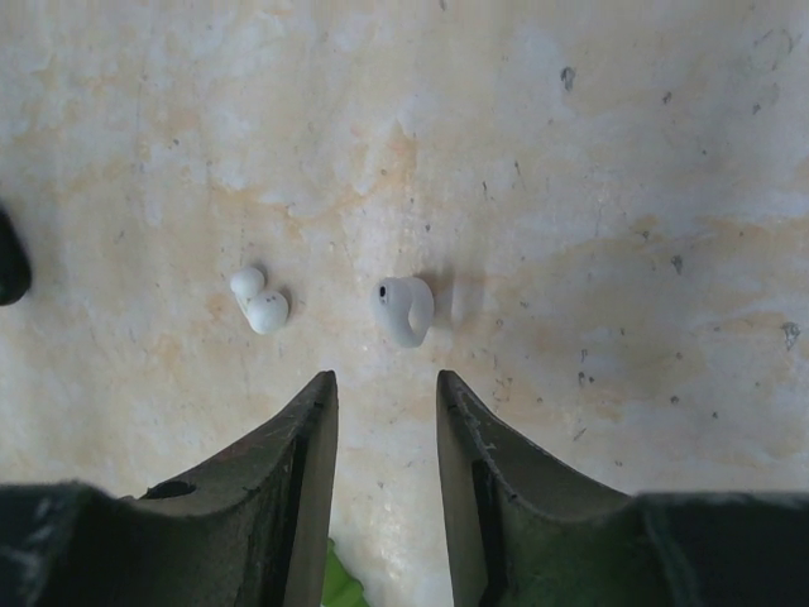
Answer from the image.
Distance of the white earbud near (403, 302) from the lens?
17.1 centimetres, roughly.
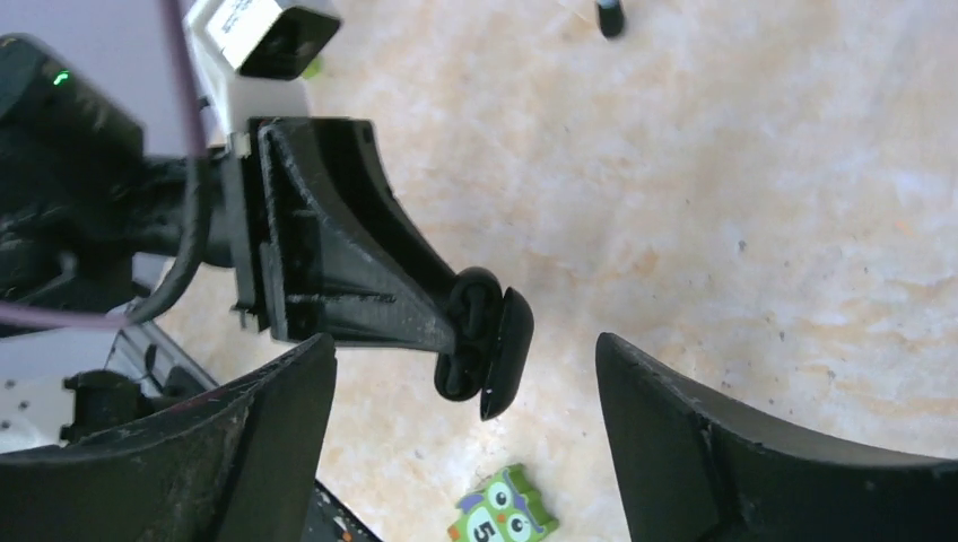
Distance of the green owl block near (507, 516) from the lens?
32.0 centimetres, roughly.
